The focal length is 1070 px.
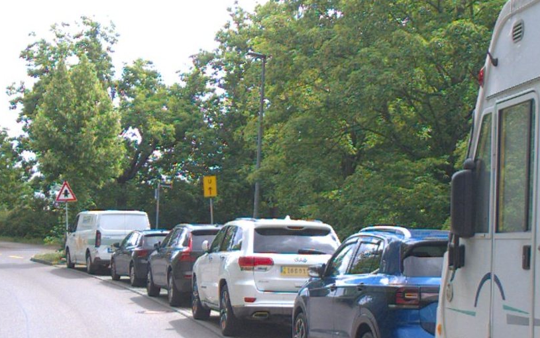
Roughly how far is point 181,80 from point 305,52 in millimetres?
38047

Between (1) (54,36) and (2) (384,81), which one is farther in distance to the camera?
(1) (54,36)

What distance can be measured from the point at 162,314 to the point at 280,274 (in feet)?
19.0

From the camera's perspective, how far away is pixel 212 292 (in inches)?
693

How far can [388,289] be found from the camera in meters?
9.57

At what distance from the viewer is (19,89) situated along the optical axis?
63.2m

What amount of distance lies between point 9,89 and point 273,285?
166ft

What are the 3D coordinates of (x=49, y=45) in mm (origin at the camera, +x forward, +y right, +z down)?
(59888, -12390, -6635)

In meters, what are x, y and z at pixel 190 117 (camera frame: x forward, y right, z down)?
(58.96, -4.38, -2.69)

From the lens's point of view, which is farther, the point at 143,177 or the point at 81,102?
the point at 143,177

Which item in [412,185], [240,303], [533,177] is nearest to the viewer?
[533,177]

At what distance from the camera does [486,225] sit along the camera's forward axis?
6.27m

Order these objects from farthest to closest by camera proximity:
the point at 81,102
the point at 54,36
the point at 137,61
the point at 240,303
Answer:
the point at 137,61
the point at 54,36
the point at 81,102
the point at 240,303

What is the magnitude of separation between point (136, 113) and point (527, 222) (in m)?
53.5

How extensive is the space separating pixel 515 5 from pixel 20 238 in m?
56.4

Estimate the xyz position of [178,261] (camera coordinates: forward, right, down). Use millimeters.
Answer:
(21948, -1886, 1816)

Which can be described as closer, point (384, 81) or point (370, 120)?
point (384, 81)

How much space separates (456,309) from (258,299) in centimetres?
890

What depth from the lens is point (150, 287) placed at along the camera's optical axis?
24819 millimetres

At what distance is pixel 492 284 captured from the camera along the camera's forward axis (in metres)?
6.10

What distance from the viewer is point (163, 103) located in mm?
59394

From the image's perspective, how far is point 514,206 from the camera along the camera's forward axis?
5946 millimetres

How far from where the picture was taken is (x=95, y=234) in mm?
33251
